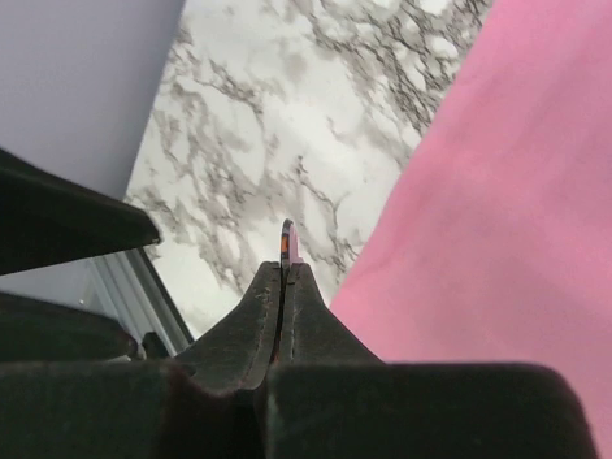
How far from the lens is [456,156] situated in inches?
11.11

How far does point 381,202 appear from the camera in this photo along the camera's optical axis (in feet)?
1.066

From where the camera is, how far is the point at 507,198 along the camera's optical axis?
0.857 feet

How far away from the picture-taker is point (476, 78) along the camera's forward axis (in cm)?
27.2

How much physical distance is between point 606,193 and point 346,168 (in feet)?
0.537

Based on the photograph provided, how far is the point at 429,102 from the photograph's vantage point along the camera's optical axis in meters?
0.297

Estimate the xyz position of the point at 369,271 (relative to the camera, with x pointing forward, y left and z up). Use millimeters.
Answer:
(331, -41, -27)

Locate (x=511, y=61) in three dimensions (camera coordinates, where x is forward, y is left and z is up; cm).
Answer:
(25.7, -10.6, 8.6)

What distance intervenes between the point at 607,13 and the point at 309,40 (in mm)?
205

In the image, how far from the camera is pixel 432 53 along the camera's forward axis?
295mm

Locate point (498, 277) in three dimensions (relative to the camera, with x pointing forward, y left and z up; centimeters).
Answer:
(26.6, -10.0, -2.5)

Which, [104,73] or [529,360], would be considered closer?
[529,360]

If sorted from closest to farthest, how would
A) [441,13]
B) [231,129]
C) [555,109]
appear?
[555,109] → [441,13] → [231,129]

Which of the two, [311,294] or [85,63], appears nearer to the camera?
[311,294]

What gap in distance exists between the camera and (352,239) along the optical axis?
1.127 ft

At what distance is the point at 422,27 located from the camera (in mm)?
300

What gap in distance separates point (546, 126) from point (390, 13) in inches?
5.12

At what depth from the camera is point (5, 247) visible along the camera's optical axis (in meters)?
0.183

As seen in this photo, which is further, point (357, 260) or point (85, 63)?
point (85, 63)

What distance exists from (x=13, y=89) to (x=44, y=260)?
0.405 meters

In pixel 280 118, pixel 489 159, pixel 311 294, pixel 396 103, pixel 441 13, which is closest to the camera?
pixel 311 294

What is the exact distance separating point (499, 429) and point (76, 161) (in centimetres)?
63.5

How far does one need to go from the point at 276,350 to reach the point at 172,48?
510 mm
